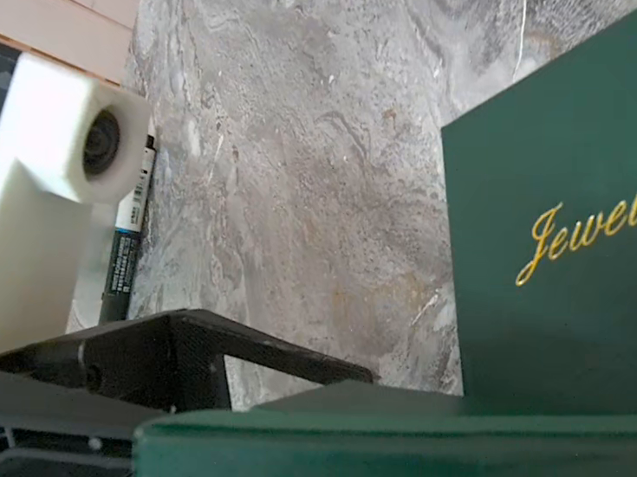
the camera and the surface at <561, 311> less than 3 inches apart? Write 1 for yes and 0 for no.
0
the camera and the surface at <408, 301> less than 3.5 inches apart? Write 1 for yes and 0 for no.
0
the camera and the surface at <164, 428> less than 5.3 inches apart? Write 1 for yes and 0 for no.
1
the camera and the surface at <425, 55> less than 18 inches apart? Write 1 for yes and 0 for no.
1
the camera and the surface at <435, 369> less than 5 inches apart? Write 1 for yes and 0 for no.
0
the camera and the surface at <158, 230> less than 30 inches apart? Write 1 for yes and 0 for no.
1
